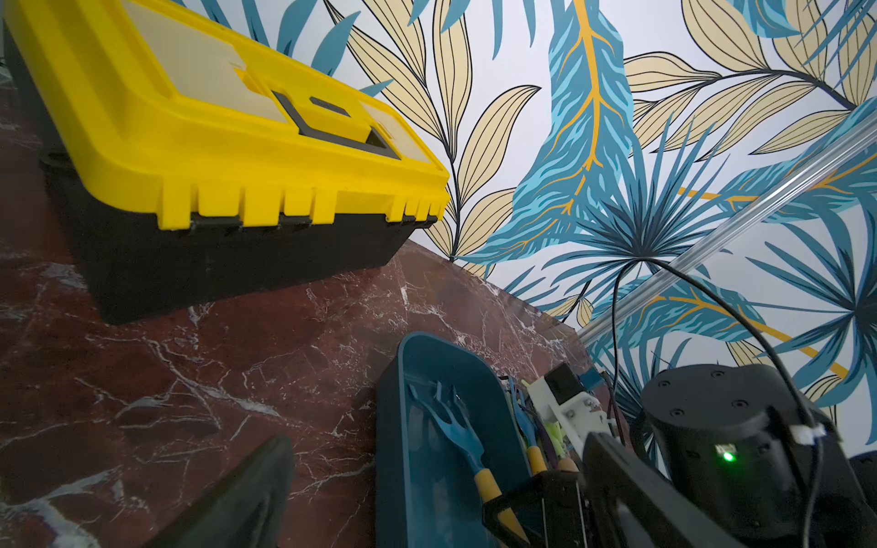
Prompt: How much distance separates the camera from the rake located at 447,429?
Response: roughly 365 millimeters

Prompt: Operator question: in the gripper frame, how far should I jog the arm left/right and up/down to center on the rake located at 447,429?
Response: 12 millimeters right, 231 millimeters down

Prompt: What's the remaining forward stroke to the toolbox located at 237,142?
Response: roughly 136 millimeters

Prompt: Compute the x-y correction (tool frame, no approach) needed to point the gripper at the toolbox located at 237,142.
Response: 121 millimeters left, 70 millimeters up

